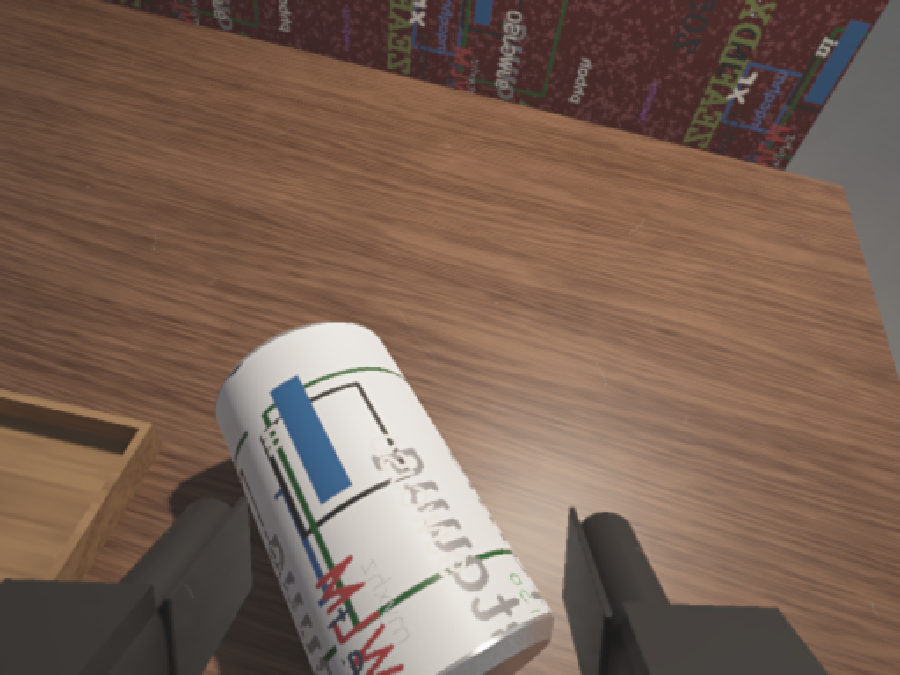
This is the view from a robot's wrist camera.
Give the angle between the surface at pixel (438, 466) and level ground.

37°.

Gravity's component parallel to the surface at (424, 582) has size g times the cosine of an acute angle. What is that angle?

86°.

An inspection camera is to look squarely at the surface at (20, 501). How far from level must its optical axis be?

90°.

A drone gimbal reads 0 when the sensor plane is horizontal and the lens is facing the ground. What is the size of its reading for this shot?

42°.

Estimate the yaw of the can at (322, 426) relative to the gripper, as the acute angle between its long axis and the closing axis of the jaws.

58°.

